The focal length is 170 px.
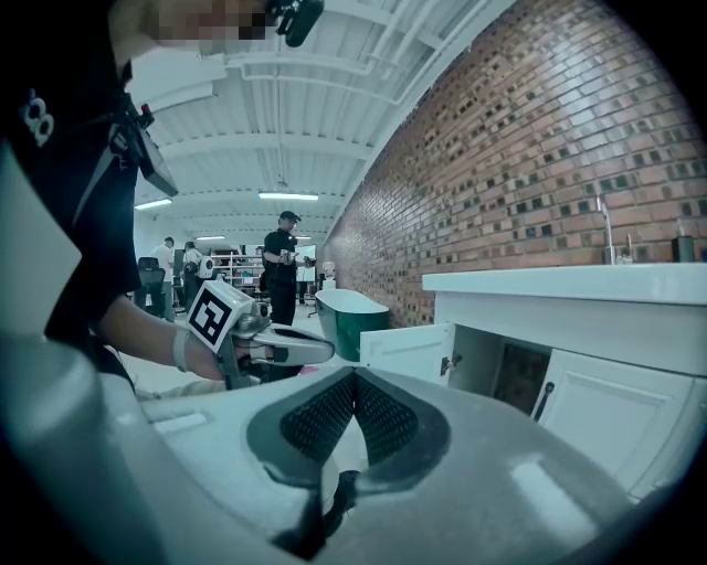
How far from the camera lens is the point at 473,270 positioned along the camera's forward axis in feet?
2.700

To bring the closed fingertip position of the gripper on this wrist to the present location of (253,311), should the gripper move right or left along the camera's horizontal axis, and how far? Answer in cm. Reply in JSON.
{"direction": "left", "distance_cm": 13.6}

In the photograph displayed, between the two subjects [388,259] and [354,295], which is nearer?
[388,259]

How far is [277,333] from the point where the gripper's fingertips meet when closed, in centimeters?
16.3

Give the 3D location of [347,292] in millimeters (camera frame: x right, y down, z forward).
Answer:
(-106, 153, 2470)

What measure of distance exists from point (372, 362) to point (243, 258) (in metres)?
6.103

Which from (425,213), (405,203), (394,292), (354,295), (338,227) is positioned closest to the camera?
(425,213)

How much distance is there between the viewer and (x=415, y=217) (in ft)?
4.280

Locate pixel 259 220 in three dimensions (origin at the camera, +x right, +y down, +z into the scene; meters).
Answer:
(-3.049, -2.002, 4.746)

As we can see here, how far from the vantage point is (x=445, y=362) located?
0.443 meters

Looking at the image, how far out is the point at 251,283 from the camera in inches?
197.81

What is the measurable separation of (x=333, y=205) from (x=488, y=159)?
4199 millimetres

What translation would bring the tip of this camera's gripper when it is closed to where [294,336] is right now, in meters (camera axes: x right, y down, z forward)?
(-0.082, 0.026, 0.128)

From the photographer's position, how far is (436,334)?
1.409 ft

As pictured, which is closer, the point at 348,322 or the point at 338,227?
the point at 348,322

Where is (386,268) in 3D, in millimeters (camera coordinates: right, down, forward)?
(351, -156, 1839)

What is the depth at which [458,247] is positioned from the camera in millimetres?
914

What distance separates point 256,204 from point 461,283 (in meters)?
5.115

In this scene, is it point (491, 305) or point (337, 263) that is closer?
point (491, 305)

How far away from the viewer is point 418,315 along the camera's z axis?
1302 mm

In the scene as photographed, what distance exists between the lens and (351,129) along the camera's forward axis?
188.6 centimetres

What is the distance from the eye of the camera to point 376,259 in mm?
2081

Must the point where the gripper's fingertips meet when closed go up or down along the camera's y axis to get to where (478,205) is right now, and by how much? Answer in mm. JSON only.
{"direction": "up", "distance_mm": 479}

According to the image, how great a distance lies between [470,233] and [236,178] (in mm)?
4059

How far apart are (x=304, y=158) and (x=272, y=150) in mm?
557

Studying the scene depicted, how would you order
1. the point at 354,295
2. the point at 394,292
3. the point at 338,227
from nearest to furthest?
the point at 394,292 → the point at 354,295 → the point at 338,227

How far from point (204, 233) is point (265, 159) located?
4.409 meters
